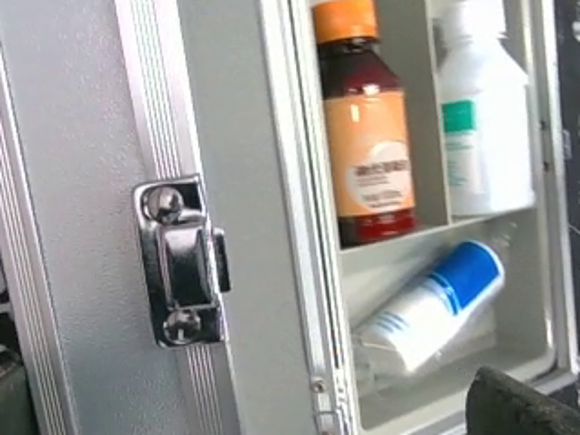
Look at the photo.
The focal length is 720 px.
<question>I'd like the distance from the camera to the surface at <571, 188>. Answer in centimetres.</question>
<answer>57.5 cm</answer>
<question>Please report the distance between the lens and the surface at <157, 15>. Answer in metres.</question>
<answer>0.138 m</answer>
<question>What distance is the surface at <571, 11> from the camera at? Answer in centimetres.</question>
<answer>57.1 cm</answer>
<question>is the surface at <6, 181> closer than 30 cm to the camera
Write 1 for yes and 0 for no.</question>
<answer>1</answer>
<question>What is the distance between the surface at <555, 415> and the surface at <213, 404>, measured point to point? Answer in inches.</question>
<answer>2.6 in</answer>
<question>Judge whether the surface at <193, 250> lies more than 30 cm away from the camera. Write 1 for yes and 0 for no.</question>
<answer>0</answer>
